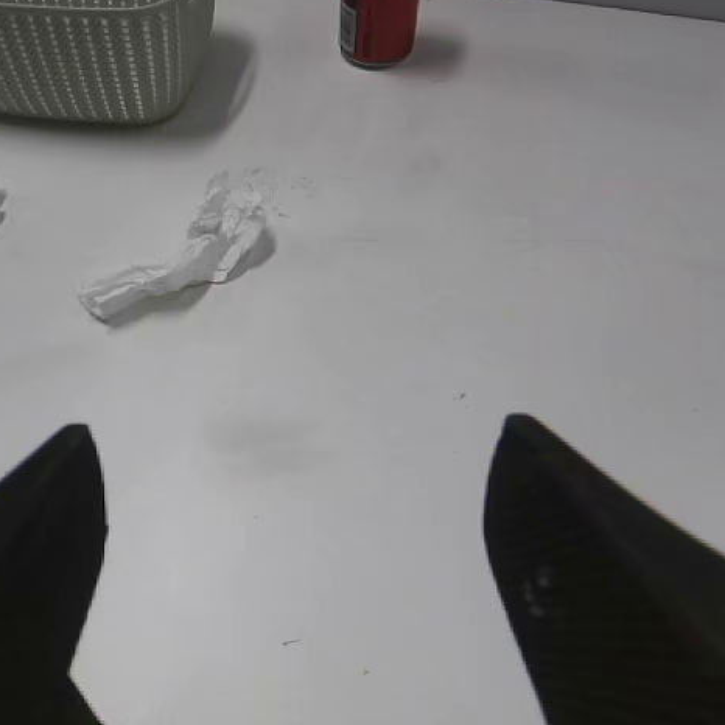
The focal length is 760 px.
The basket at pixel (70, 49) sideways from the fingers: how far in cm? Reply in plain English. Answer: 13.0 cm to the left or so.
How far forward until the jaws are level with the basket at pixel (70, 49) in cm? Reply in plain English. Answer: 39.5 cm forward.
